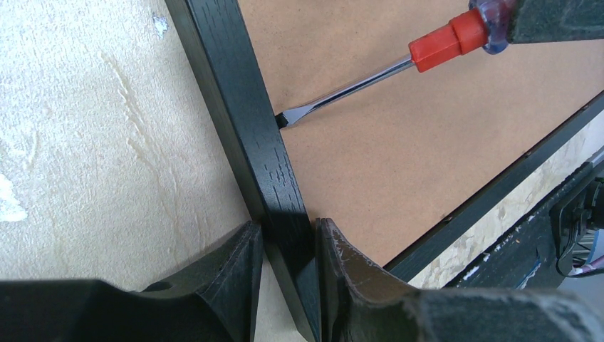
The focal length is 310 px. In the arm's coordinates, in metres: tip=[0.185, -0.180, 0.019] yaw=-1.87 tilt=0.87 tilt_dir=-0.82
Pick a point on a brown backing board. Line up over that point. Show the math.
Brown backing board: at (397, 151)
Spot straight below the gripper: (290, 225)
Error right in the picture ≈ 0.069 m
Error up in the picture ≈ 0.035 m
Picture right, in the arm's axes = (cos(yaw), sin(yaw)) = (cos(-1.87), sin(-1.87)) = (-0.295, -0.956)
Picture up, in the arm's axes = (-sin(yaw), cos(yaw)) = (0.956, -0.295)
Move = error right × picture right + error up × picture up = 0.069 × (-0.295, -0.956) + 0.035 × (0.956, -0.295) = (0.013, -0.076) m
New position = tip + move = (0.185, -0.180) + (0.013, -0.076) = (0.198, -0.256) m
Length of the move = √(0.013² + (-0.076)²) = 0.077 m
Lined up to begin with (within 0.02 m)? 0.077 ≥ 0.02, so no
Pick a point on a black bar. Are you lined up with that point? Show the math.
Black bar: at (208, 21)
Spot straight below the gripper: (290, 225)
Error right in the picture ≈ -0.040 m
Error up in the picture ≈ 0.084 m
Picture right, in the arm's axes = (cos(yaw), sin(yaw)) = (cos(-1.87), sin(-1.87)) = (-0.295, -0.956)
Picture up, in the arm's axes = (-sin(yaw), cos(yaw)) = (0.956, -0.295)
Move = error right × picture right + error up × picture up = -0.040 × (-0.295, -0.956) + 0.084 × (0.956, -0.295) = (0.092, 0.013) m
New position = tip + move = (0.185, -0.180) + (0.092, 0.013) = (0.277, -0.167) m
Length of the move = √(0.092² + 0.013²) = 0.093 m
Lined up (within 0.02 m)? 0.093 ≥ 0.02, so no
